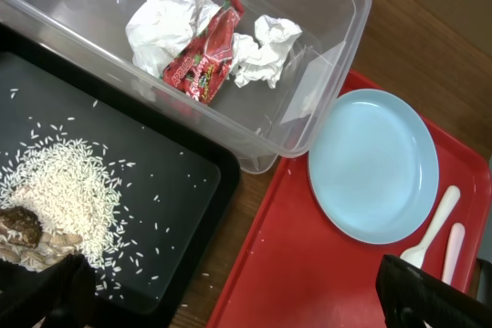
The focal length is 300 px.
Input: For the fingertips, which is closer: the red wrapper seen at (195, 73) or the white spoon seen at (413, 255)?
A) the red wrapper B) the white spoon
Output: A) the red wrapper
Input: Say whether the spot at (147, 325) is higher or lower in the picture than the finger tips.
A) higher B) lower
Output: B) lower
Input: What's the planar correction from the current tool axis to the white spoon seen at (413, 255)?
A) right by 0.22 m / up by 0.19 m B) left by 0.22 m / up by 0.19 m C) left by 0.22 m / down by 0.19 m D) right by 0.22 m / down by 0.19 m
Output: D) right by 0.22 m / down by 0.19 m
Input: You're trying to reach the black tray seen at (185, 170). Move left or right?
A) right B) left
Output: B) left
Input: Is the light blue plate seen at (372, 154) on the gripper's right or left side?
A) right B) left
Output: A) right
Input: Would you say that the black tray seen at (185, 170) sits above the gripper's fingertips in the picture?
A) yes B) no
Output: A) yes
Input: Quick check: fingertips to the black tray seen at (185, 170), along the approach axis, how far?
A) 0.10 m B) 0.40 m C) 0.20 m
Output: C) 0.20 m
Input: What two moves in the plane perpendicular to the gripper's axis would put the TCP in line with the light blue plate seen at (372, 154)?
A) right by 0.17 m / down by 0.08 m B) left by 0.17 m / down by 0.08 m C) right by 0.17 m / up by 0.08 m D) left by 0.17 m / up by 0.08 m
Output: A) right by 0.17 m / down by 0.08 m
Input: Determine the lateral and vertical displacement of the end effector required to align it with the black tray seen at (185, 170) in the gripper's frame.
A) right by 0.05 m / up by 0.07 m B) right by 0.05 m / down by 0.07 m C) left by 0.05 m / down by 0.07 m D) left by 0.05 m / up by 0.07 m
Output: C) left by 0.05 m / down by 0.07 m
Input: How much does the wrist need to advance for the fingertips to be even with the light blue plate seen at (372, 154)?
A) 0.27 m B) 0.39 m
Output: A) 0.27 m
